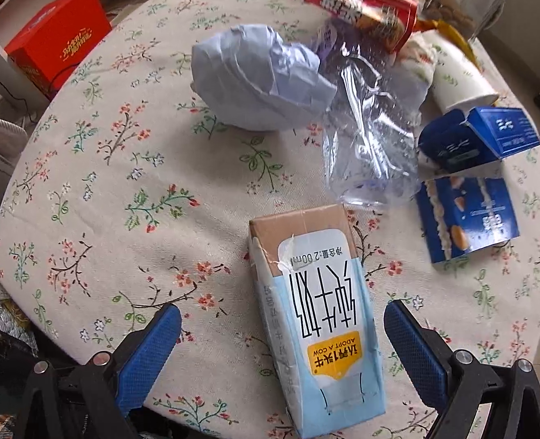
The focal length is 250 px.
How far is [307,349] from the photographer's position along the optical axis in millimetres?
104

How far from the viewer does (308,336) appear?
0.105 meters

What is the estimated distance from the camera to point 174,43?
0.649ft

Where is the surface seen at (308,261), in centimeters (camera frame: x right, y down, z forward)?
(1.8, 1.9, 11.3)

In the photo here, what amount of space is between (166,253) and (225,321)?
55mm

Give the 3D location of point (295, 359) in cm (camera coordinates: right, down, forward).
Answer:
(1.1, 6.3, 10.2)

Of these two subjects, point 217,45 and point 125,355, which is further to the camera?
point 217,45

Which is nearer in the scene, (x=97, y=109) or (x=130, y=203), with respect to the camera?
(x=130, y=203)

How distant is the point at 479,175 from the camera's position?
0.478ft

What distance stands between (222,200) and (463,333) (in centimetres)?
20.0

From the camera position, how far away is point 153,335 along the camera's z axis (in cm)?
8.6

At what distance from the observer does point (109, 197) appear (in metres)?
0.156

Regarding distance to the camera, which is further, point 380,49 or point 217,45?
point 380,49

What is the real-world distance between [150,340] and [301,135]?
15.2cm

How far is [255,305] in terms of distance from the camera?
0.141 metres

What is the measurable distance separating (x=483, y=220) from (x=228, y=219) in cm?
18.1

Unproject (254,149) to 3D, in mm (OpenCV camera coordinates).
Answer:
(-11, -47, 166)

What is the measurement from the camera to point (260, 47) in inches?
4.20

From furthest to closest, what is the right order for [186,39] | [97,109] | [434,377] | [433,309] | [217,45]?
[186,39] > [97,109] > [433,309] > [217,45] > [434,377]

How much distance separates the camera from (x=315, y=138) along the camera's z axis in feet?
0.555

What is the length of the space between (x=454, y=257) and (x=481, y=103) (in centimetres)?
12.7

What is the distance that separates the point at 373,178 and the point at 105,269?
0.179m

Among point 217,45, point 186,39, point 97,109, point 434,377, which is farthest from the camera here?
point 186,39
